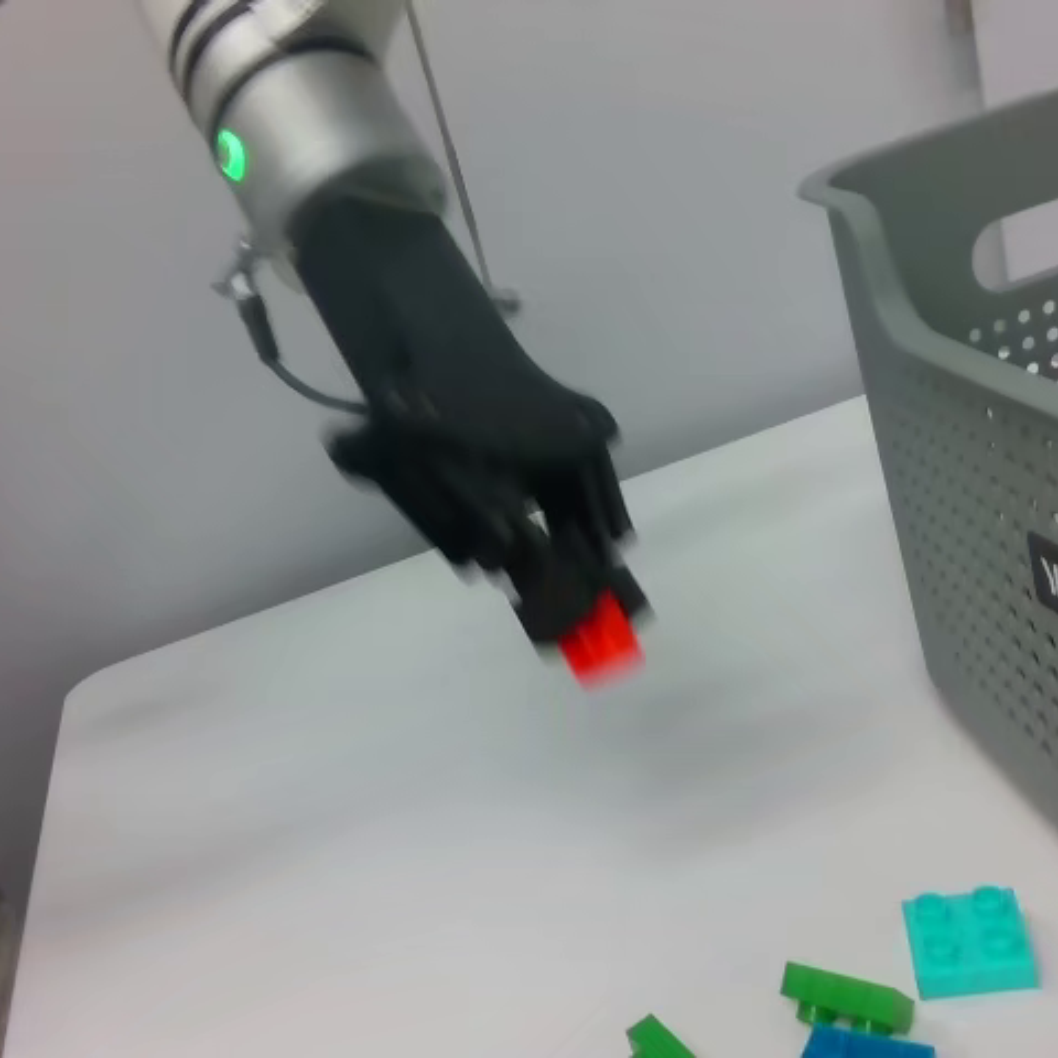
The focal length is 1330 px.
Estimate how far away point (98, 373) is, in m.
0.746
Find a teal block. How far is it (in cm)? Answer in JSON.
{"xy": [970, 948], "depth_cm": 37.1}
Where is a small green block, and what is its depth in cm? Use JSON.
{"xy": [829, 997], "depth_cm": 36.6}
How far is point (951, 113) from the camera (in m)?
0.774
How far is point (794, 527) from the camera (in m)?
0.666
